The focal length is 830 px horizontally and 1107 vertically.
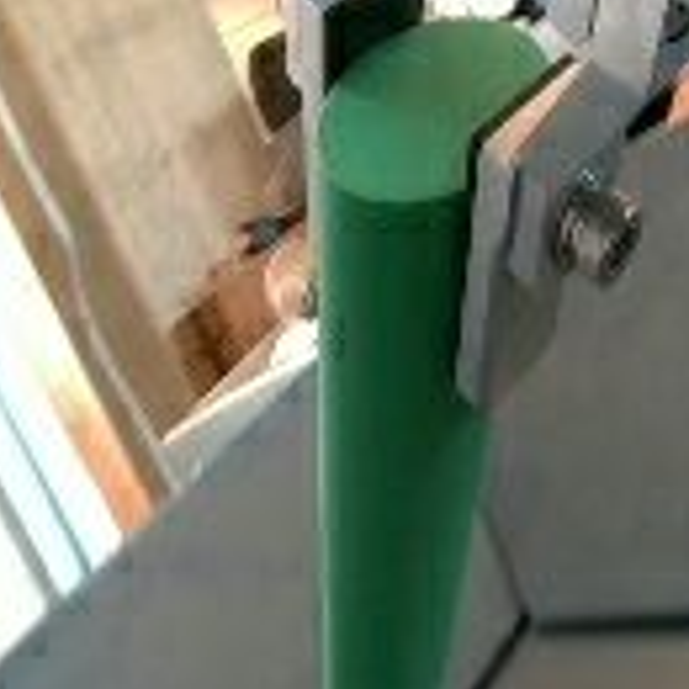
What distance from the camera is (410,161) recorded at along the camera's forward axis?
0.122 m

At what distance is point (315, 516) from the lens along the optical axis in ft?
1.677

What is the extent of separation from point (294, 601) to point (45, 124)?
265.1cm

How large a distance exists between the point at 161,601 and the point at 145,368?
8.109 feet

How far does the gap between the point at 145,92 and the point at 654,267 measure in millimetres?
2839

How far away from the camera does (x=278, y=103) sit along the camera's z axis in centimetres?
316.5

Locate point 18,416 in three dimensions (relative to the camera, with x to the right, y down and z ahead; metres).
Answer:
(-0.207, 0.035, 0.533)

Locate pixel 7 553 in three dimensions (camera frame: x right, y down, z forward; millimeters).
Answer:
(-216, 101, 532)

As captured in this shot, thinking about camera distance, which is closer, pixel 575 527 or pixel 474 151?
pixel 474 151

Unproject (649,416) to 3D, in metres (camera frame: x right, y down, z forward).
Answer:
(0.161, 0.028, 0.432)

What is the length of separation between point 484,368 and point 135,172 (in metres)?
2.956

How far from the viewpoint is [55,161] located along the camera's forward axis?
2.867m

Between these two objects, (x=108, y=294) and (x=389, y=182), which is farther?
(x=108, y=294)

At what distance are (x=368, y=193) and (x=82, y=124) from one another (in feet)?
9.636

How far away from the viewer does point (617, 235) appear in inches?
4.20

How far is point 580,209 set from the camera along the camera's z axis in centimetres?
10.8

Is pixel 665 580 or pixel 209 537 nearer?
pixel 665 580

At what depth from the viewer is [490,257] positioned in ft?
0.376

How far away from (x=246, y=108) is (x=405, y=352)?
3339 millimetres

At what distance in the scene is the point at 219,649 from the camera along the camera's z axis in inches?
17.74

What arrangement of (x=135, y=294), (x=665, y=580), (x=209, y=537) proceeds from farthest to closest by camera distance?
(x=135, y=294) > (x=209, y=537) > (x=665, y=580)

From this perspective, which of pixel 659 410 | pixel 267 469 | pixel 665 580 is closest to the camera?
pixel 665 580

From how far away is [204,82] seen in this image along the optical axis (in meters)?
3.261
